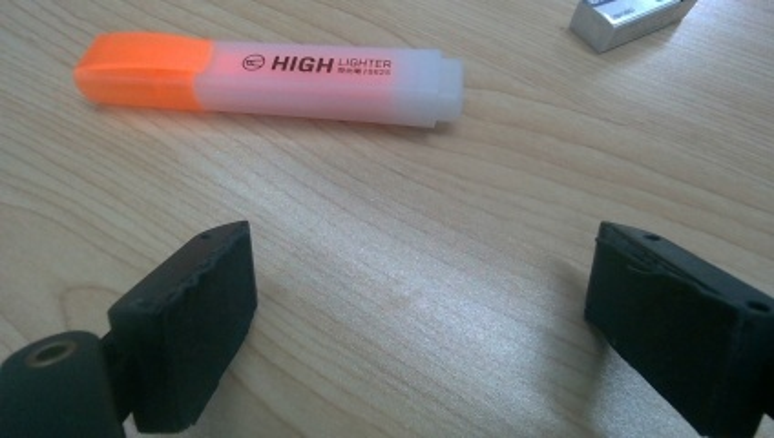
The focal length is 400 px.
longest extent of the orange highlighter seen at (x=265, y=77) (centimeters) = 12.0
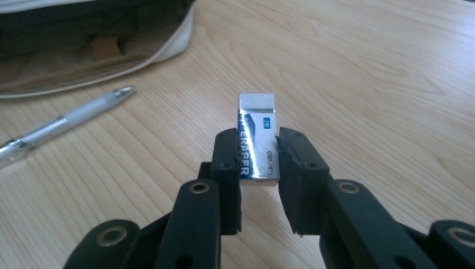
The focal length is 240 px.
longest extent of the white eraser seen at (x=258, y=112) (centimeters) = 3.5
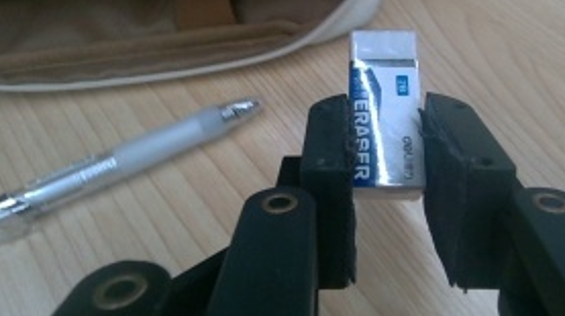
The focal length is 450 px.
longest extent of the eraser seen at (x=386, y=111) (centimeters) = 3.5
